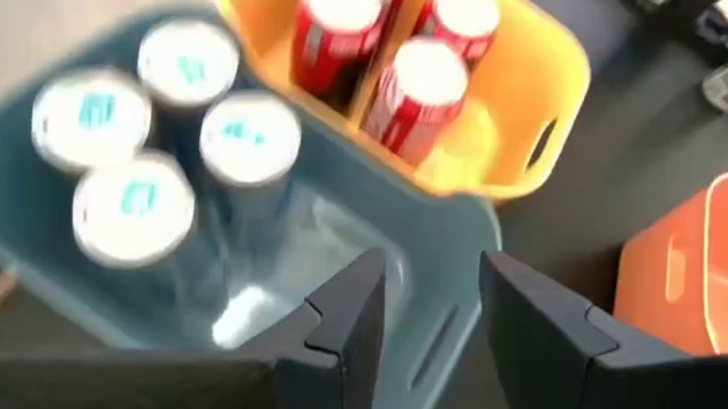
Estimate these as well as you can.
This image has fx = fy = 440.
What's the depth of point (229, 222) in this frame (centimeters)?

Roughly 29.1 centimeters from the viewpoint.

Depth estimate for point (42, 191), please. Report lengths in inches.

Roughly 9.8 inches.

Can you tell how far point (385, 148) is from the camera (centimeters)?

Around 34.5 centimeters.

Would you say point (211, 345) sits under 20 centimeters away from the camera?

no

